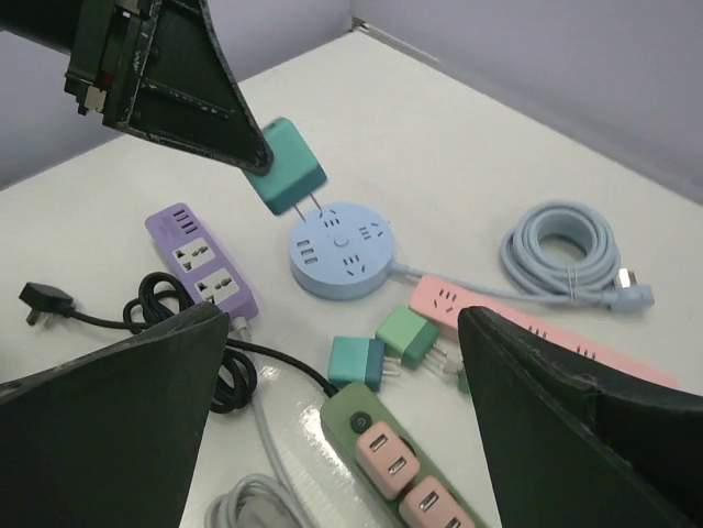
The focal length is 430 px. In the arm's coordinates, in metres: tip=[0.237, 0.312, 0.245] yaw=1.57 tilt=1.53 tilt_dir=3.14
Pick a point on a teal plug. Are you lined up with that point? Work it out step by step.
Teal plug: at (297, 175)
Going straight down, the gripper lands at: (345, 471)
Gap right in the image ≈ -0.028 m
Gap up in the image ≈ 0.125 m
Image right, in the arm's axes = (cos(yaw), sin(yaw)) = (cos(1.57), sin(1.57)) = (0.001, 1.000)
Image up, in the arm's axes = (-sin(yaw), cos(yaw)) = (-1.000, 0.001)
Move = gap right × image right + gap up × image up = -0.028 × (0.001, 1.000) + 0.125 × (-1.000, 0.001) = (-0.125, -0.028) m
Target = tip + move = (0.237, 0.312) + (-0.125, -0.028) = (0.112, 0.284) m
Length of the move = √((-0.125)² + (-0.028)²) = 0.128 m
Lined up (within 0.02 m)? 0.128 ≥ 0.02, so no
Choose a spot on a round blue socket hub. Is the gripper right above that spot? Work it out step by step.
Round blue socket hub: at (343, 244)
Going straight down, the gripper lands at: (345, 471)
Gap right in the image ≈ -0.002 m
Gap up in the image ≈ 0.204 m
Image right, in the arm's axes = (cos(yaw), sin(yaw)) = (cos(1.57), sin(1.57)) = (0.001, 1.000)
Image up, in the arm's axes = (-sin(yaw), cos(yaw)) = (-1.000, 0.001)
Move = gap right × image right + gap up × image up = -0.002 × (0.001, 1.000) + 0.204 × (-1.000, 0.001) = (-0.204, -0.002) m
Target = tip + move = (0.237, 0.312) + (-0.204, -0.002) = (0.033, 0.310) m
Length of the move = √((-0.204)² + (-0.002)²) = 0.204 m
Lined up (within 0.02 m)? 0.204 ≥ 0.02, so no
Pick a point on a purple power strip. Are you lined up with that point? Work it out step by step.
Purple power strip: at (196, 259)
Going straight down, the gripper lands at: (345, 471)
Gap right in the image ≈ -0.148 m
Gap up in the image ≈ 0.186 m
Image right, in the arm's axes = (cos(yaw), sin(yaw)) = (cos(1.57), sin(1.57)) = (0.001, 1.000)
Image up, in the arm's axes = (-sin(yaw), cos(yaw)) = (-1.000, 0.001)
Move = gap right × image right + gap up × image up = -0.148 × (0.001, 1.000) + 0.186 × (-1.000, 0.001) = (-0.186, -0.148) m
Target = tip + move = (0.237, 0.312) + (-0.186, -0.148) = (0.051, 0.164) m
Length of the move = √((-0.186)² + (-0.148)²) = 0.238 m
Lined up (within 0.02 m)? 0.238 ≥ 0.02, so no
